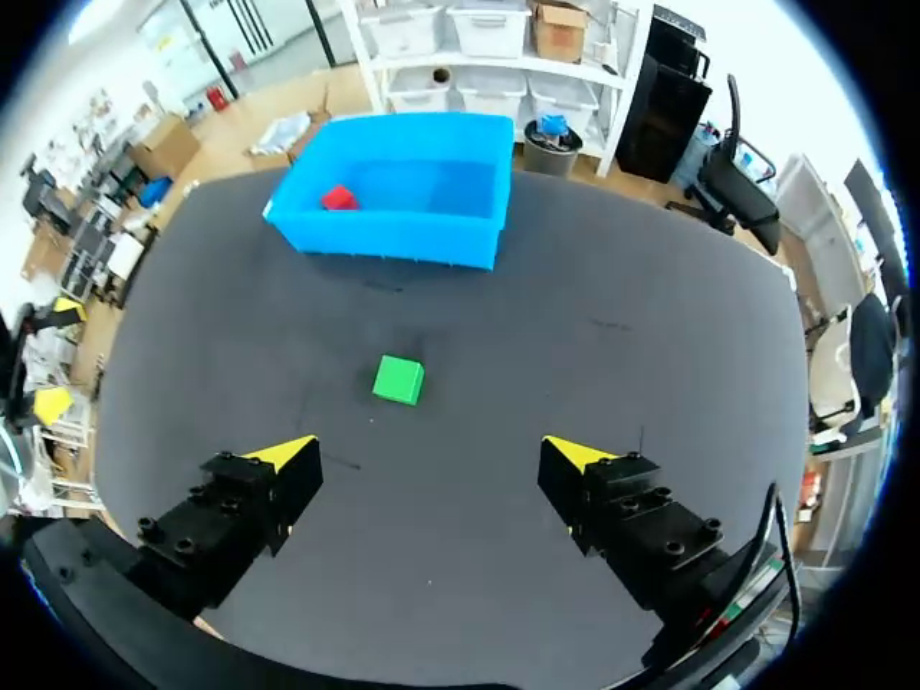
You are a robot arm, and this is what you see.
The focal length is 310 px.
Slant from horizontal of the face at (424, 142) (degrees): 87
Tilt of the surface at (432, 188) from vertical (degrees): 88
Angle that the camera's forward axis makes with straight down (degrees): 18
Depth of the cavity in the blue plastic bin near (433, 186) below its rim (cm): 6.8
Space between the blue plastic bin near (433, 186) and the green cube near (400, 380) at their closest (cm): 9.4
